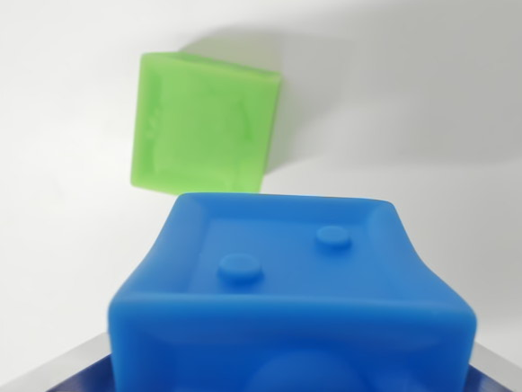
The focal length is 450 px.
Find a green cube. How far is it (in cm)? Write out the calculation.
Location: (207, 111)
Edge pixels: (137, 115), (269, 139)
Size in the image = √((269 − 137)² + (139 − 115)²) = 134 px
Real size ≈ 5.4 cm
Distance = focal length × real size ÷ size in the image = 450 × 5.4 ÷ 134 = 18.1 cm
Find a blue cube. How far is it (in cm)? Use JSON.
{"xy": [230, 328], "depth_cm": 6.9}
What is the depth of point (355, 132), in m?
0.235
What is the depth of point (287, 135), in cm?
23.5
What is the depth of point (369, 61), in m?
0.225
